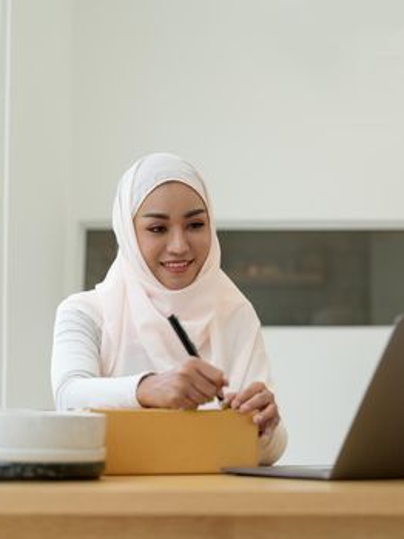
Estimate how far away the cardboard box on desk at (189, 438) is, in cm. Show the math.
Opposite edges: (106, 441), (260, 441)
Physical size: about 18.0 cm
Size in pixels = 260 - 106 = 154 px
Focal length: about 1150 px
Distance from the camera = focal length * physical size / size in pixels = 1150 * 18.0 / 154 = 134.4 cm
